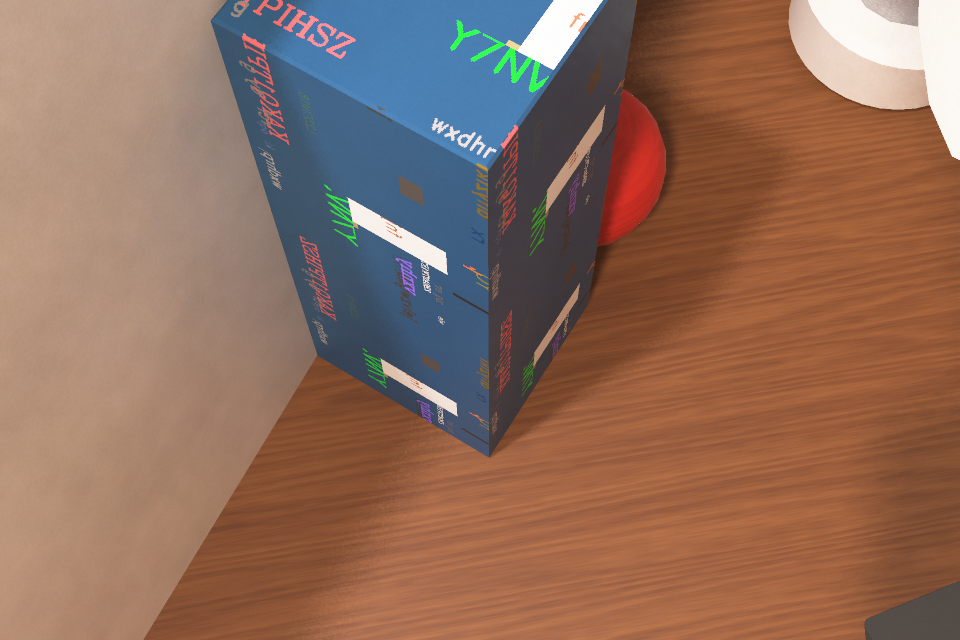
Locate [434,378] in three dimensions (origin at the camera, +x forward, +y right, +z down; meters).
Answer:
(0.429, -0.014, 0.018)

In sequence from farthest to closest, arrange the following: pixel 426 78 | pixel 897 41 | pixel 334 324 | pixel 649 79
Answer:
1. pixel 649 79
2. pixel 897 41
3. pixel 334 324
4. pixel 426 78

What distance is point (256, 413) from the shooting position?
1.484 ft

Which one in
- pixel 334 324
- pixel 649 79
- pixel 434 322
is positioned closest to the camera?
pixel 434 322

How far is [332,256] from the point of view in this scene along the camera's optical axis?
387 mm

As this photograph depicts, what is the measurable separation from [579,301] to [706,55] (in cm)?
12.6

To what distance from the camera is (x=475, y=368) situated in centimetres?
39.8

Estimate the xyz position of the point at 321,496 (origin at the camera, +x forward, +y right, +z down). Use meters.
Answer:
(0.467, -0.054, 0.060)

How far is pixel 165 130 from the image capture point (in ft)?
1.00

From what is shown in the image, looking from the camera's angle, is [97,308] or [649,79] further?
[649,79]

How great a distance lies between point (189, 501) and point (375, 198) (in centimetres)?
14.5

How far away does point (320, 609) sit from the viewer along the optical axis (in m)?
0.45

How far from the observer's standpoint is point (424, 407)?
0.46 meters

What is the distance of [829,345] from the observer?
48.6 centimetres

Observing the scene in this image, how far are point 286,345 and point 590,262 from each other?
0.10 metres

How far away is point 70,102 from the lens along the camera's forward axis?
264 millimetres

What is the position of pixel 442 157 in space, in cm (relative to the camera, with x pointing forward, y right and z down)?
(29.2, -0.8, -3.4)

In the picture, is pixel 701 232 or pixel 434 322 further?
pixel 701 232

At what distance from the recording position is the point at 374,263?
14.64 inches

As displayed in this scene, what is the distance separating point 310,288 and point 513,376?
6.9 cm

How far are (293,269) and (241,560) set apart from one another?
4.18 inches

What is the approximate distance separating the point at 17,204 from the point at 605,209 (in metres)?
0.24
